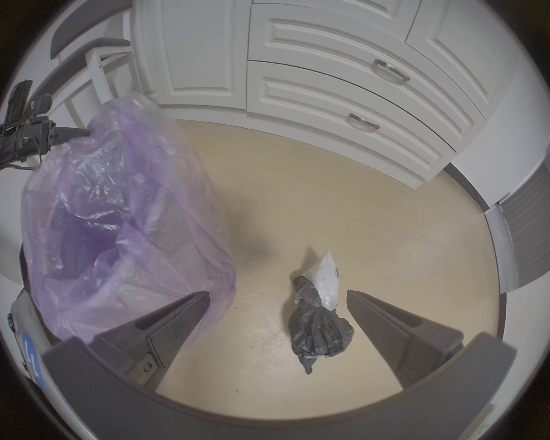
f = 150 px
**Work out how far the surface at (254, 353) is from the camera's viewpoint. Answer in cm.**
about 23.4 centimetres

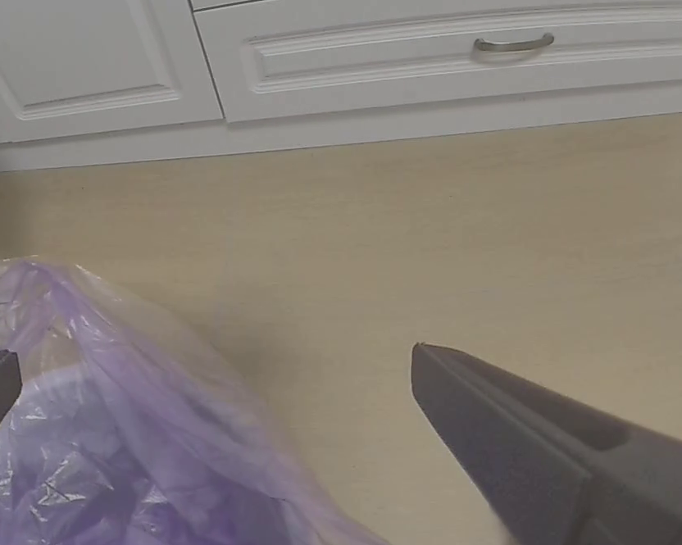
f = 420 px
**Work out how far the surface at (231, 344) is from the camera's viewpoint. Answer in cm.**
about 49.4 centimetres

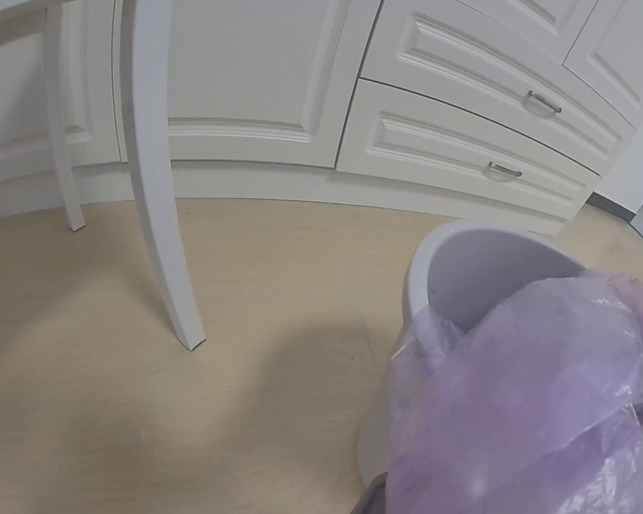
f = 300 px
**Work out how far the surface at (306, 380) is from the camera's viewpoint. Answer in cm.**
about 33.8 centimetres

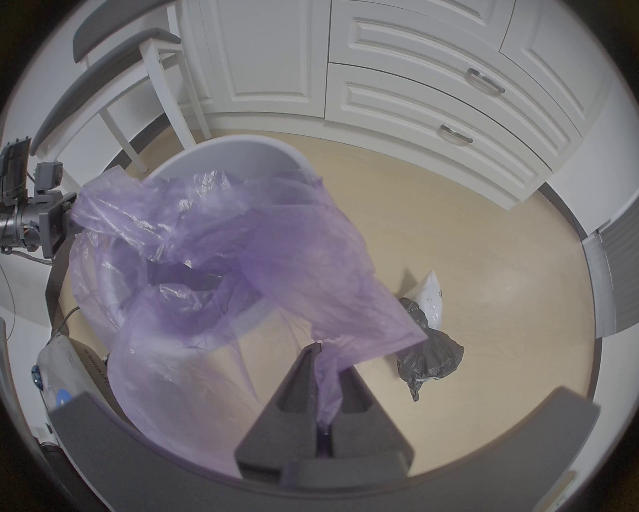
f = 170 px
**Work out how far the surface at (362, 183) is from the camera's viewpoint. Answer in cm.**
about 46.2 centimetres

